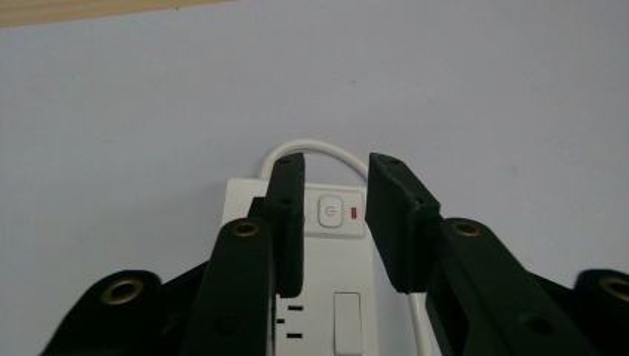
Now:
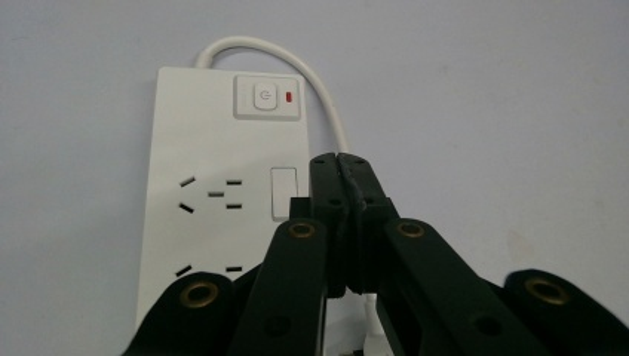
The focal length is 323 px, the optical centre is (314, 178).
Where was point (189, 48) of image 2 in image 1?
[255, 150]
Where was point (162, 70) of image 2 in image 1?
[230, 182]
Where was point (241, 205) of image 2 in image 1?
[301, 334]
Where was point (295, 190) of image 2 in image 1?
[359, 320]
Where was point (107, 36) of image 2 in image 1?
[183, 138]
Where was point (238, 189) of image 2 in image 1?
[299, 315]
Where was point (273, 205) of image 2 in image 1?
[335, 336]
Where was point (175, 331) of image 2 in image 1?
on the gripper
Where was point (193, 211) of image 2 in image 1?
hidden
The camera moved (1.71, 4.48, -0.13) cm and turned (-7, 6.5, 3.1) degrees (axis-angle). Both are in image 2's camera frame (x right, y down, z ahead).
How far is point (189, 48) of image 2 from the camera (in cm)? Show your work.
In image 1: (255, 150)
Lens distortion: small
Without the rotation = (255, 150) rotated by (7, -6.5, -3.1) degrees = (212, 113)
Disparity in y = 113 - 48 = 65 px
Pixels from centre = 113 - 178 = -65 px
Depth = (focal length × move down - pixels from centre × move ahead) / disparity = (323 × 4.48 - (-65) × (-0.13)) / 65 = (1447.04 - 8.45) / 65 = 1438.59 / 65 = 22.1 cm
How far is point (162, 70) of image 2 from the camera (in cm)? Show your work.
In image 1: (230, 182)
Lens distortion: small
Without the rotation = (230, 182) rotated by (7, -6.5, -3.1) degrees = (188, 148)
Disparity in y = 148 - 70 = 78 px
Pixels from centre = 148 - 178 = -30 px
Depth = (focal length × move down - pixels from centre × move ahead) / disparity = (323 × 4.48 - (-30) × (-0.13)) / 78 = (1447.04 - 3.9) / 78 = 1443.14 / 78 = 18.5 cm
